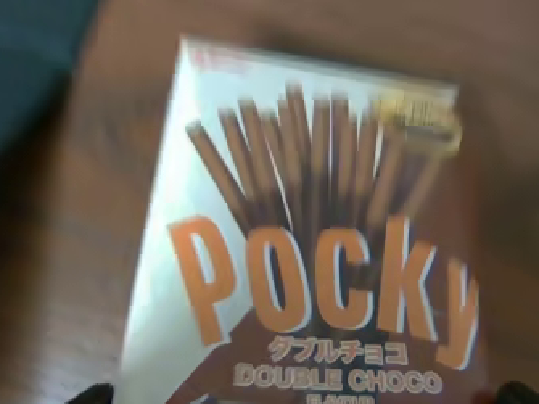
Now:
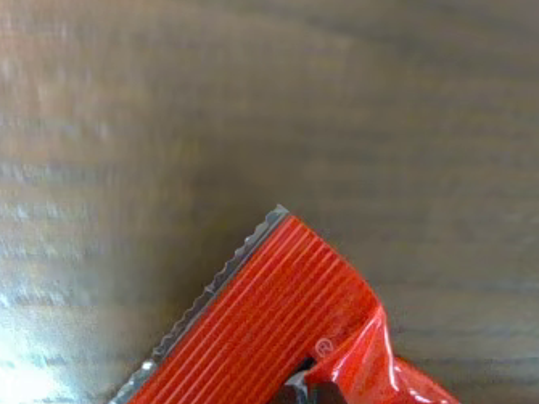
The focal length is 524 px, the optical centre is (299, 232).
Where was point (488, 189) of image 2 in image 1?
out of view
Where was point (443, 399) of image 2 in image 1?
out of view
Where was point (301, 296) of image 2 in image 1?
out of view
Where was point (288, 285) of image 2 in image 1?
out of view
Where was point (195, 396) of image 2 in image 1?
out of view
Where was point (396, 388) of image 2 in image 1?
out of view
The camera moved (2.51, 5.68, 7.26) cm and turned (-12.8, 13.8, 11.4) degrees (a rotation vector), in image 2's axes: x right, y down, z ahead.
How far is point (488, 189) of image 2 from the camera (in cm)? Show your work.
In image 1: out of view, so can't triangulate
Depth by eye ≈ 11.8 cm
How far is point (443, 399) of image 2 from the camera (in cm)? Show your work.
In image 1: out of view, so can't triangulate
Depth by eye ≈ 11.4 cm
